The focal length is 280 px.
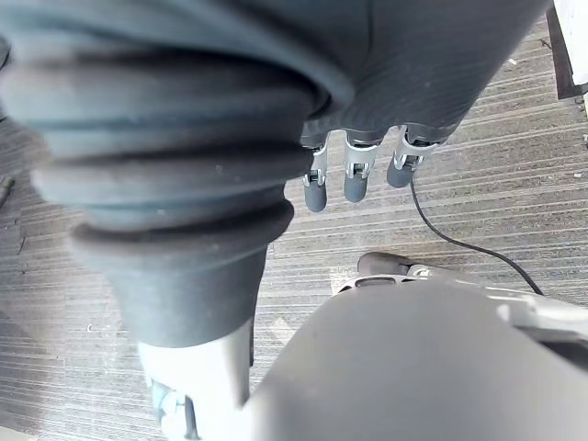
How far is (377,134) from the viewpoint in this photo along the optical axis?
0.158m

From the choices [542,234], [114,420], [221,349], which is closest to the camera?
[221,349]

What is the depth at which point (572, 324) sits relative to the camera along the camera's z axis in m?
0.136

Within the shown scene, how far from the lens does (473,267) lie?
0.581 meters

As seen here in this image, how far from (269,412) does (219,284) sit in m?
0.040

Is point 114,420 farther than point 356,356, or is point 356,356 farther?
point 114,420

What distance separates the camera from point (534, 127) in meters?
0.550

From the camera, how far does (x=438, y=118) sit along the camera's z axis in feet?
0.355

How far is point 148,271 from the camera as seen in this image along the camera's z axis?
0.057 meters

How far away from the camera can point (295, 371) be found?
80mm

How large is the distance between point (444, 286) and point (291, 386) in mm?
95

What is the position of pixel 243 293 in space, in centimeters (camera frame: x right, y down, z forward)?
(-1.0, 1.5, 6.7)

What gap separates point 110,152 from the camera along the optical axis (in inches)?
1.99

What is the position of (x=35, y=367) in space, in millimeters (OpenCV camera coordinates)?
(-856, 463, 930)

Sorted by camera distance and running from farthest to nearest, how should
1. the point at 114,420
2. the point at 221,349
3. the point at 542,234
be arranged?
1. the point at 114,420
2. the point at 542,234
3. the point at 221,349

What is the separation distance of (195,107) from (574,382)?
0.367 ft

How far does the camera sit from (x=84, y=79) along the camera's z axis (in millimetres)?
43

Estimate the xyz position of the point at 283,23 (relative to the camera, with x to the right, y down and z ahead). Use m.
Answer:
(-0.001, -0.035, 0.047)

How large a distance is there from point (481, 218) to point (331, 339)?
0.624 m

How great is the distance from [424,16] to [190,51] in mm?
54

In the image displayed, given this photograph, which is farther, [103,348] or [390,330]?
[103,348]

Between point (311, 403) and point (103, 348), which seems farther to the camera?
point (103, 348)

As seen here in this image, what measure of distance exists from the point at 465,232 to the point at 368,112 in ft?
1.940
